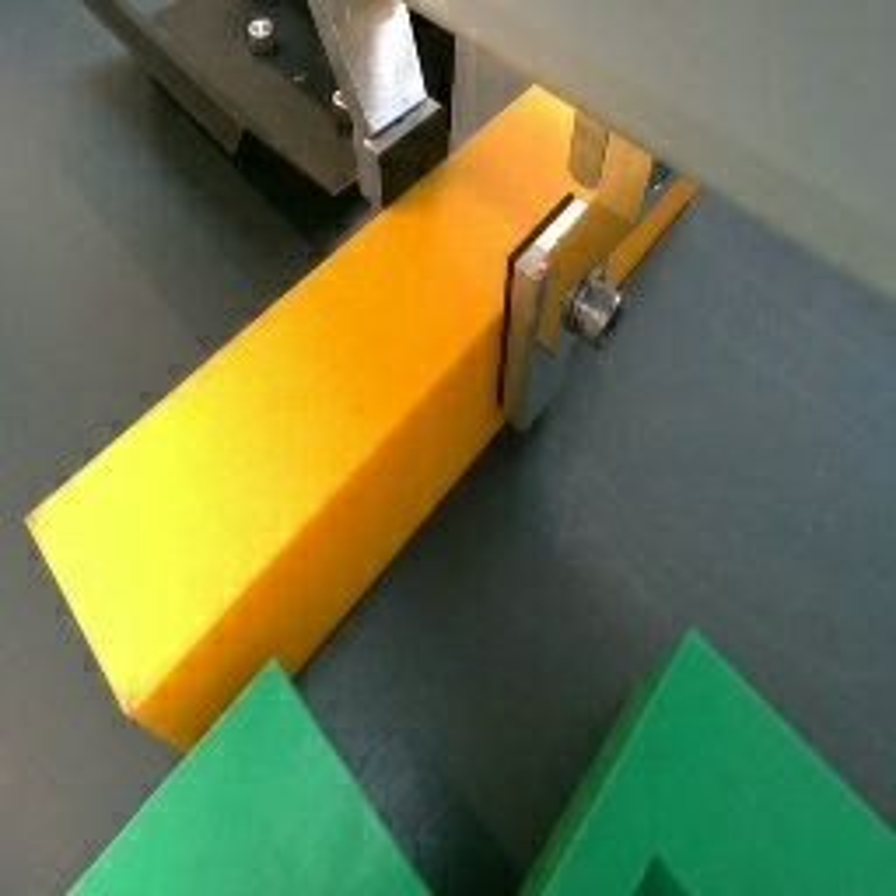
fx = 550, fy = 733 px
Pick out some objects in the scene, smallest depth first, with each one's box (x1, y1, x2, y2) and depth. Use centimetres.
1. green block: [74, 665, 427, 896], 8.5 cm
2. green block: [525, 634, 896, 896], 8.7 cm

